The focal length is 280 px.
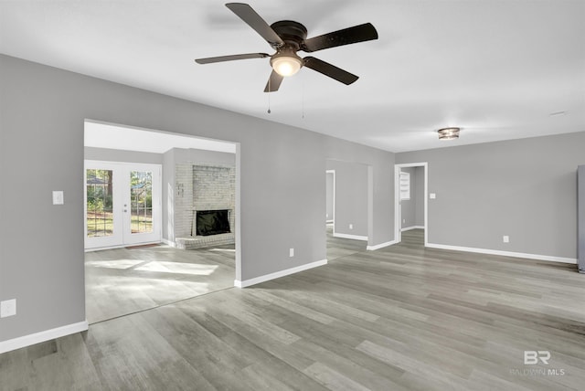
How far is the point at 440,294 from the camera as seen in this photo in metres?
3.79

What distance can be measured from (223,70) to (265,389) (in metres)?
2.66

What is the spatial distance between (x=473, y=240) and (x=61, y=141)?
7538 mm

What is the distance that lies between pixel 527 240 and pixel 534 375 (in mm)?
4797

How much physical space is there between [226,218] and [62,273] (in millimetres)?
5229

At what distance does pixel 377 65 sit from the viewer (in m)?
2.57

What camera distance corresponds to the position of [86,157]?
6.55 meters

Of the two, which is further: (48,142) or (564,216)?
(564,216)

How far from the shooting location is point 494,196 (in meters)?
6.20

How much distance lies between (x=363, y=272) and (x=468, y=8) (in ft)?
13.0

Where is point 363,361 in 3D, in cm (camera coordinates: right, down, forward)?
(57, 134, 229)

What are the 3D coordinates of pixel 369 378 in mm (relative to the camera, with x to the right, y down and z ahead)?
(565, 1340, 2076)

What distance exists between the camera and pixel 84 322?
2775 mm

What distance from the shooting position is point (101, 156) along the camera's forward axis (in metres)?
6.68

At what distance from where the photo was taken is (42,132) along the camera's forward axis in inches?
101

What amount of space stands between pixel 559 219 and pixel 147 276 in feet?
24.9

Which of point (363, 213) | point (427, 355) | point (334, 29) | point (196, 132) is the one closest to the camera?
point (334, 29)

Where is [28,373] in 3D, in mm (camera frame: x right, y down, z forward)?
(-1973, 1330, 2125)

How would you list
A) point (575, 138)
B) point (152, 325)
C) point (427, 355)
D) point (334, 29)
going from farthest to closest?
1. point (575, 138)
2. point (152, 325)
3. point (427, 355)
4. point (334, 29)

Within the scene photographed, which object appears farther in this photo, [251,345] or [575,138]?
[575,138]

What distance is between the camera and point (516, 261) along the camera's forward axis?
5531 millimetres

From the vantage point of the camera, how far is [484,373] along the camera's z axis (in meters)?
2.13
